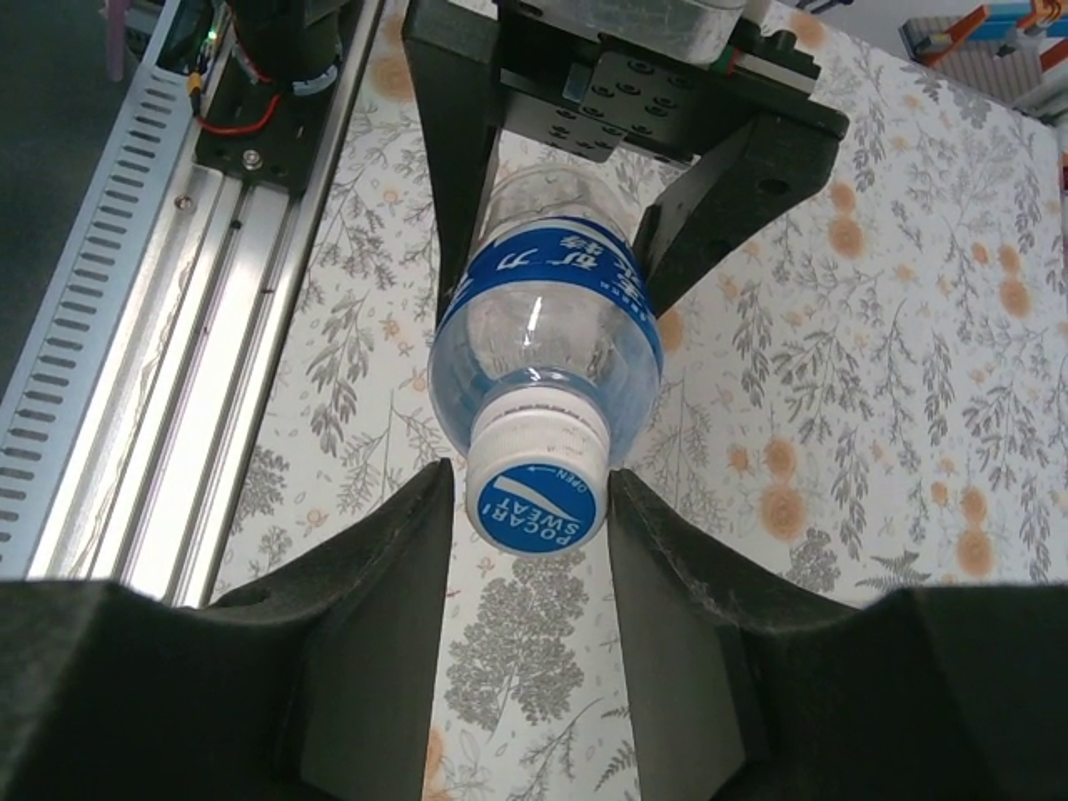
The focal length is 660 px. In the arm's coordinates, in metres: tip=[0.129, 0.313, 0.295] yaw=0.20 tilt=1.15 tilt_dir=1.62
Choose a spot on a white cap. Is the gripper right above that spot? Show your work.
White cap: at (539, 438)
Going straight down, the gripper lands at: (529, 482)
Offset right in the picture ≈ -0.005 m
Offset up in the picture ≈ 0.006 m
Picture right, in the arm's axes = (cos(yaw), sin(yaw)) = (cos(0.20), sin(0.20)) = (0.980, 0.199)
Picture up, in the arm's axes = (-sin(yaw), cos(yaw)) = (-0.199, 0.980)
Move = offset right × picture right + offset up × picture up = -0.005 × (0.980, 0.199) + 0.006 × (-0.199, 0.980) = (-0.006, 0.005) m
Goal = tip + move = (0.129, 0.313) + (-0.006, 0.005) = (0.123, 0.318) m
Distance to move = √((-0.006)² + 0.005²) = 0.008 m
Lined up (within 0.02 m)? 0.008 < 0.02, so yes
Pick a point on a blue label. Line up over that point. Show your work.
Blue label: at (536, 508)
Going straight down, the gripper lands at: (529, 482)
Offset right in the picture ≈ -0.004 m
Offset up in the picture ≈ -0.007 m
Picture right, in the arm's axes = (cos(yaw), sin(yaw)) = (cos(0.20), sin(0.20)) = (0.980, 0.199)
Picture up, in the arm's axes = (-sin(yaw), cos(yaw)) = (-0.199, 0.980)
Move = offset right × picture right + offset up × picture up = -0.004 × (0.980, 0.199) + (-0.007) × (-0.199, 0.980) = (-0.003, -0.008) m
Goal = tip + move = (0.129, 0.313) + (-0.003, -0.008) = (0.126, 0.305) m
Distance to move = √((-0.003)² + (-0.008)²) = 0.009 m
Already lined up (within 0.02 m)? 0.009 < 0.02, so yes
